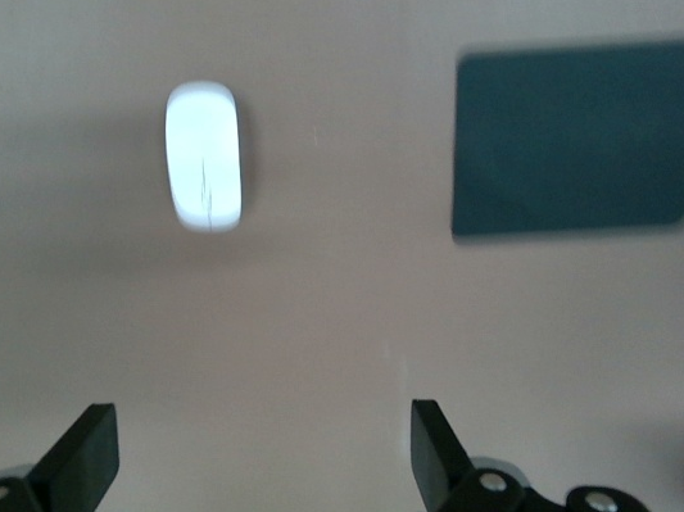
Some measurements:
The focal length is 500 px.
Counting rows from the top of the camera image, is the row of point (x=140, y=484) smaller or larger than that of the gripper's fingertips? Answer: larger
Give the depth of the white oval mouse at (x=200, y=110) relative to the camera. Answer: 39.0 cm
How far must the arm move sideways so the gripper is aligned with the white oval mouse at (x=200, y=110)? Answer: 6.6 cm left
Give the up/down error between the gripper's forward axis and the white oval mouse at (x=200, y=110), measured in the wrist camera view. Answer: 12.9 cm up
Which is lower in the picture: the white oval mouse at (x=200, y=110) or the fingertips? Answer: the fingertips
